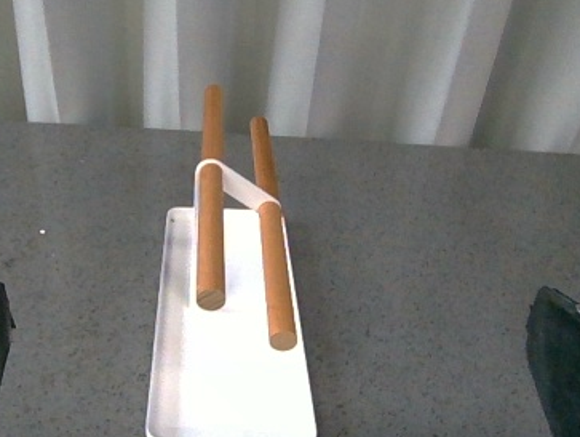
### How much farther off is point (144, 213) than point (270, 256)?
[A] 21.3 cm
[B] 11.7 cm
A

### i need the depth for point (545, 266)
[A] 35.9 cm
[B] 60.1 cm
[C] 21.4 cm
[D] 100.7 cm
B

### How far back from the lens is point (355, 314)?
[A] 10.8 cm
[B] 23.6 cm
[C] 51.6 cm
C

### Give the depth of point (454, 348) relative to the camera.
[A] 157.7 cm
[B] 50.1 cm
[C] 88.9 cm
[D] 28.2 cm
B

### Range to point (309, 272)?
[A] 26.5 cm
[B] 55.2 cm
B

